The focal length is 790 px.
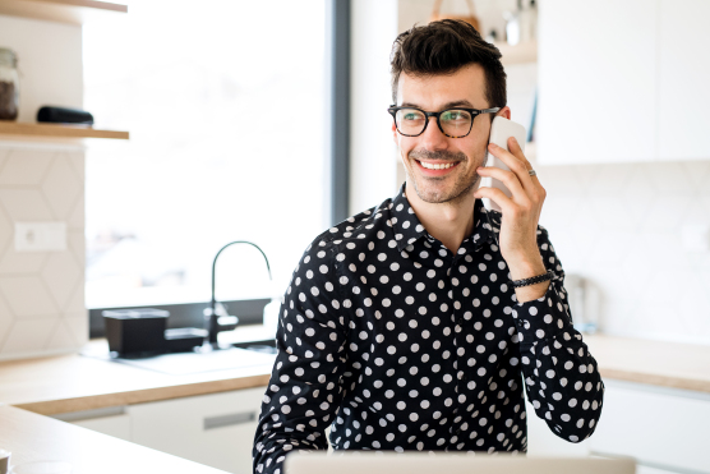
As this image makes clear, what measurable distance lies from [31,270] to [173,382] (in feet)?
2.33

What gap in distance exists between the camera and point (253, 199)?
11.3 ft

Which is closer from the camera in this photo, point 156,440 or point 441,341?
point 441,341

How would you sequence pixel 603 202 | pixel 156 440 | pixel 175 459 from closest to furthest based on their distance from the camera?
pixel 175 459
pixel 156 440
pixel 603 202

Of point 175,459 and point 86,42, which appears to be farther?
point 86,42

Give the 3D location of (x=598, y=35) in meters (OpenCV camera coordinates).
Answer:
(0.85, -0.70, 2.76)

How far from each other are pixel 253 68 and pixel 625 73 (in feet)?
5.03

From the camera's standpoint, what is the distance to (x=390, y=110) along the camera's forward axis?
144cm

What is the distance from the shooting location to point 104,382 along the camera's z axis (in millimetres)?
2185

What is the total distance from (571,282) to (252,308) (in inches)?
51.4

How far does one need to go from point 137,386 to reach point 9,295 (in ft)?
2.18

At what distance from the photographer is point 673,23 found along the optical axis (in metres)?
2.60

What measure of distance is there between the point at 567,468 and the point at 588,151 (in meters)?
2.18

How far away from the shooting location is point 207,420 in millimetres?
2283

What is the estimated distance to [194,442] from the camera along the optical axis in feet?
7.39

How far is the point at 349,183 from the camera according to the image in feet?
12.2

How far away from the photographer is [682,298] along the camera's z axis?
2.97 meters

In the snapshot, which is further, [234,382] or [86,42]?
[86,42]

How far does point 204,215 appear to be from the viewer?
10.7 ft

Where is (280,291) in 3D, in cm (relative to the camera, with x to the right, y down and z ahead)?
(-30, 22, 314)

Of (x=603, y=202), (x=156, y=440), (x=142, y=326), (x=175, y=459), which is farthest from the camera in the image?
(x=603, y=202)

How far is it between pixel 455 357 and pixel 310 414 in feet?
1.00

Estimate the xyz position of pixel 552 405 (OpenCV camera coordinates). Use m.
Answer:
(0.35, 0.30, 1.43)
